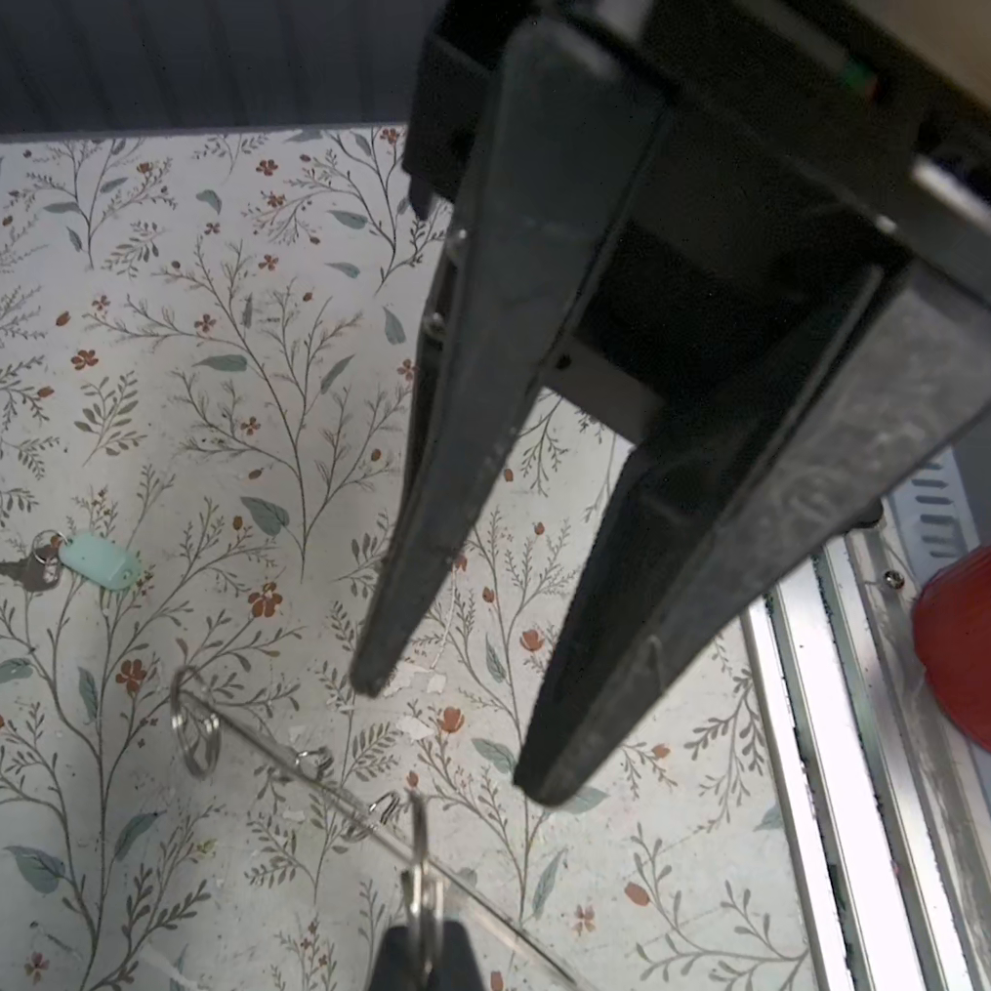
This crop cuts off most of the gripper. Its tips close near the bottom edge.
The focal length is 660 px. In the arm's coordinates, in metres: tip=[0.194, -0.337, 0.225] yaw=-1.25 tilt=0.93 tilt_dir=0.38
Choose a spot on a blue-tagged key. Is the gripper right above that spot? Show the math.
Blue-tagged key: pixel (98, 558)
Where the gripper would land: (452, 948)
Gap right in the image ≈ -0.192 m
Gap up in the image ≈ 0.181 m
Image right, in the arm's axes = (cos(yaw), sin(yaw)) = (cos(-1.25), sin(-1.25)) = (0.315, -0.949)
Image up, in the arm's axes = (-sin(yaw), cos(yaw)) = (0.949, 0.315)
Move = gap right × image right + gap up × image up = -0.192 × (0.315, -0.949) + 0.181 × (0.949, 0.315) = (0.111, 0.239) m
Target = tip + move = (0.194, -0.337) + (0.111, 0.239) = (0.305, -0.098) m
Length of the move = √(0.111² + 0.239²) = 0.264 m
Lined up (within 0.02 m)? 0.264 ≥ 0.02, so no
